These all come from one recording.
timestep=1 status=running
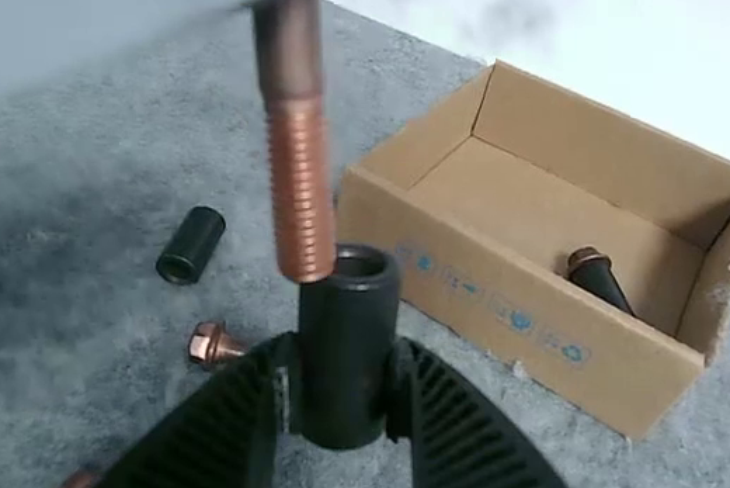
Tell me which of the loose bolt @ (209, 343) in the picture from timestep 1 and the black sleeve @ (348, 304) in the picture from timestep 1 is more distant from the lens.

The loose bolt

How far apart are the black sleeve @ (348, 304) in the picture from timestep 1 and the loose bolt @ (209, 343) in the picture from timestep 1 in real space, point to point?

128 mm

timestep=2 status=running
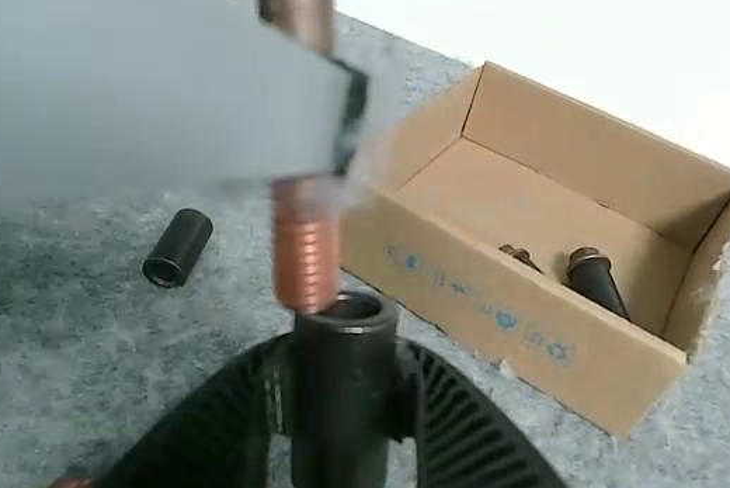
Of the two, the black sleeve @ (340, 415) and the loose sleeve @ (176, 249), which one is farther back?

The loose sleeve

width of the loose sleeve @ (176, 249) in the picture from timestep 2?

17 mm

